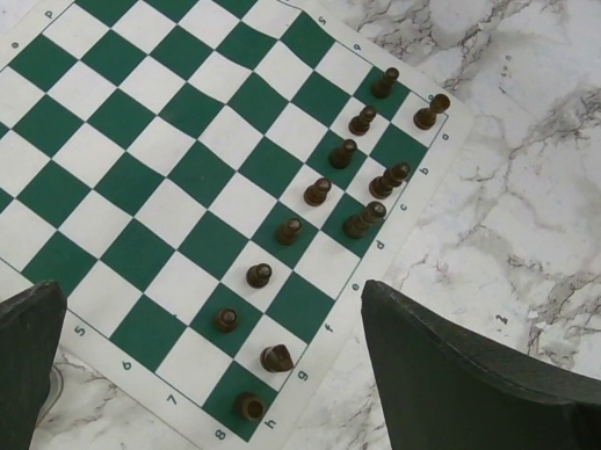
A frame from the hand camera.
* **the board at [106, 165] lateral offset from jaws (inches; positive means right):** -3
* **sensor-to-board distance (inches):** 14
* **range to the dark brown pawn at [315, 194] (inches):** 14
